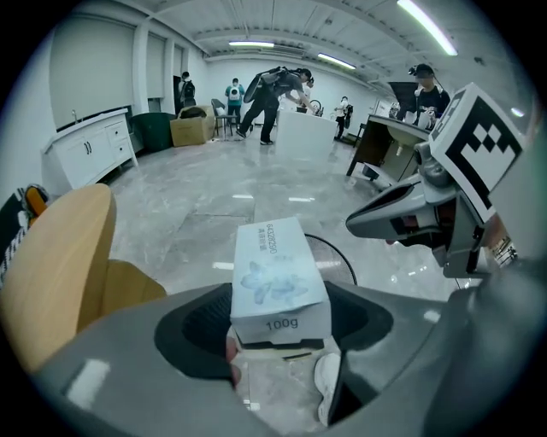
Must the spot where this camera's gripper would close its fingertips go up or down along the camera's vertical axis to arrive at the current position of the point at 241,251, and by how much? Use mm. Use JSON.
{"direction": "up", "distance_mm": 28}

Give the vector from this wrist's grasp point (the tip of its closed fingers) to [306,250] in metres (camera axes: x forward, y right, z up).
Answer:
(-0.009, 0.016, 0.029)

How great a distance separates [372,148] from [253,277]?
5.750 feet

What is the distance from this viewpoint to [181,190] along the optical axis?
831 mm

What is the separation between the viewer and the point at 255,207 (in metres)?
0.781

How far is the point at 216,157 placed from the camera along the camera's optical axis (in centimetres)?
134.7

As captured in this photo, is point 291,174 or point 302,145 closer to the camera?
point 291,174

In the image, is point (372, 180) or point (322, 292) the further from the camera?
point (372, 180)

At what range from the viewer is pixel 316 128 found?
1.339m

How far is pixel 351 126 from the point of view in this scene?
412.1 centimetres

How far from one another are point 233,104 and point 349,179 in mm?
4171

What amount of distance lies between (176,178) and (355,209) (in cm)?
152.5

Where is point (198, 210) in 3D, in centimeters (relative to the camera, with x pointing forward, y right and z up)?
(70.8, -46.5, 5.8)

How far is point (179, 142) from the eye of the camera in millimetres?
1644

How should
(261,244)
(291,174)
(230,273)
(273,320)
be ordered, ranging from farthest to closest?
(291,174) > (230,273) > (261,244) > (273,320)

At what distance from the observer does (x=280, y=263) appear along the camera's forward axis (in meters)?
0.095

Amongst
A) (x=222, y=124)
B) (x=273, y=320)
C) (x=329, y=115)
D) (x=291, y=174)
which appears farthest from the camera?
(x=329, y=115)

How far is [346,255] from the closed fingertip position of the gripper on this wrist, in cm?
62.8

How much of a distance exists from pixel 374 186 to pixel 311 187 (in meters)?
0.980

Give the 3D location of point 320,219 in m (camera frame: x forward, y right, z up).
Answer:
(0.777, 0.270, 0.002)

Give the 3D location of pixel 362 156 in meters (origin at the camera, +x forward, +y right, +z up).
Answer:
(1.235, 0.988, 0.729)

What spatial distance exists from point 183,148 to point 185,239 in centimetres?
187.7

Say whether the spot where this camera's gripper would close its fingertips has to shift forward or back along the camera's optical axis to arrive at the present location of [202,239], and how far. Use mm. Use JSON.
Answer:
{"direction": "forward", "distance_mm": 463}

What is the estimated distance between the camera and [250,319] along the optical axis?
0.066 meters

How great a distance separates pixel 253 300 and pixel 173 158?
1.983 metres

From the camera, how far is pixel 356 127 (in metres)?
4.120

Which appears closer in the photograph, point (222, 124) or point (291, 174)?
point (291, 174)
